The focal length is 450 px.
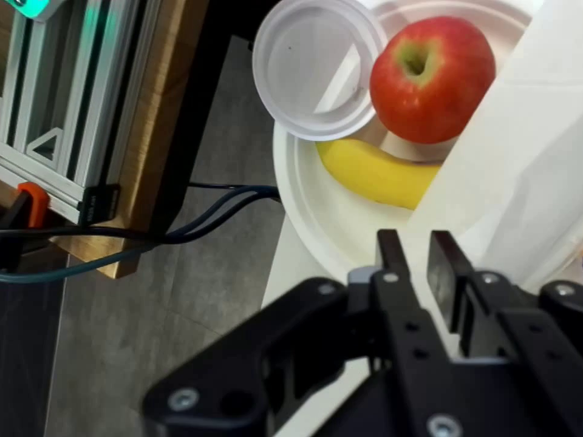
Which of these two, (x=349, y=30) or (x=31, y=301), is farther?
(x=31, y=301)

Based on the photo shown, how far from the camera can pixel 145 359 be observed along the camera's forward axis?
5.837ft

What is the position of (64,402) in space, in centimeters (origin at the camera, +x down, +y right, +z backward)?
(80.0, -97.8, -203.3)

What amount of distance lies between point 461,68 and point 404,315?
0.681 ft

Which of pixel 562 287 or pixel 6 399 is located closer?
pixel 562 287

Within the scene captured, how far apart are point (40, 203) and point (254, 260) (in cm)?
105.7

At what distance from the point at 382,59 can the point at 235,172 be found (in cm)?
114.7

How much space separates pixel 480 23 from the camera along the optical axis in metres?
0.282

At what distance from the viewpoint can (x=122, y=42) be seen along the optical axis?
394mm

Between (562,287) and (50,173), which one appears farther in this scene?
(50,173)

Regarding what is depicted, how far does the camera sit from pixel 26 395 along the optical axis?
2.099 meters

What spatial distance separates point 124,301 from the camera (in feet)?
5.810

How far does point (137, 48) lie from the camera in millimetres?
399

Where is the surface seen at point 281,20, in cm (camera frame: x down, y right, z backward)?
(-13.9, -0.6, -31.4)

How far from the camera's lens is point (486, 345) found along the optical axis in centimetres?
11.1

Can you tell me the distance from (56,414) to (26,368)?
240 mm

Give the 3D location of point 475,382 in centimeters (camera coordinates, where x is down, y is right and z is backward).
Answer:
(3.3, 3.7, -8.7)

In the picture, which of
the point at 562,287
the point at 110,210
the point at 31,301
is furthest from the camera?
the point at 31,301

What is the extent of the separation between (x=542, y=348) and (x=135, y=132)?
40.3cm

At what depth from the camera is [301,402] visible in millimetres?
113

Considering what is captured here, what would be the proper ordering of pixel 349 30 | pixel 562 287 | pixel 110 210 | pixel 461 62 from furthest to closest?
pixel 110 210 > pixel 349 30 > pixel 461 62 > pixel 562 287

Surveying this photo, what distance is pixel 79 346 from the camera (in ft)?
6.316

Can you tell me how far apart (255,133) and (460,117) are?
3.676 ft
